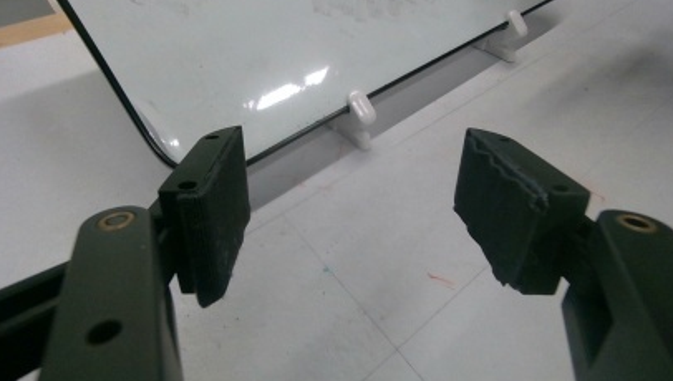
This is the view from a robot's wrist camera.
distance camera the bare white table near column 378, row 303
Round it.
about 17cm
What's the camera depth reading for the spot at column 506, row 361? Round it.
about 16cm
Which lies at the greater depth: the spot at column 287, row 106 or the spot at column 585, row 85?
the spot at column 585, row 85
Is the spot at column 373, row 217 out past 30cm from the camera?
no
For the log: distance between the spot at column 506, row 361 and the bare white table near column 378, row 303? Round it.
about 6cm
